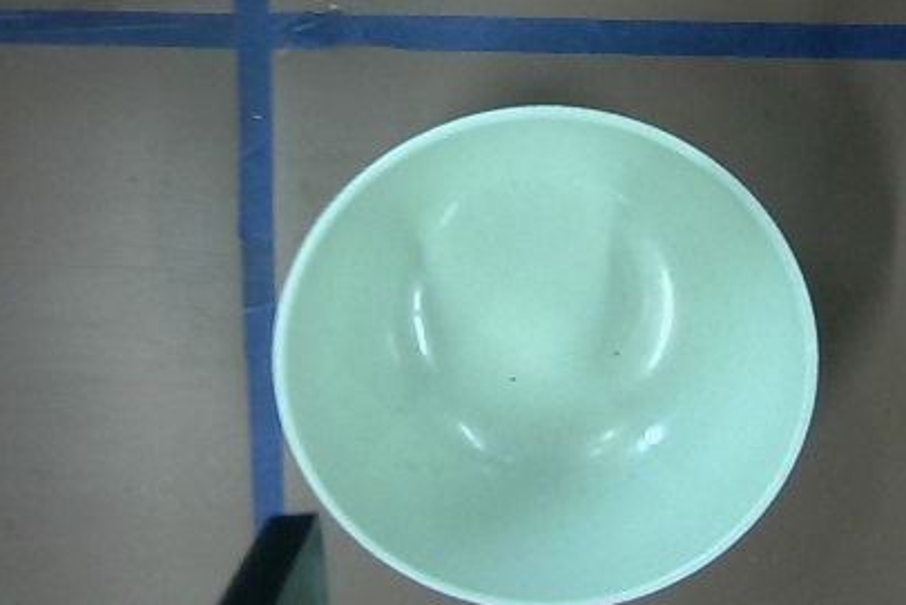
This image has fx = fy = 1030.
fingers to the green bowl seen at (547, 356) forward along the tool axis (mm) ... 150
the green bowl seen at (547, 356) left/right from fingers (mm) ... 15 to the left
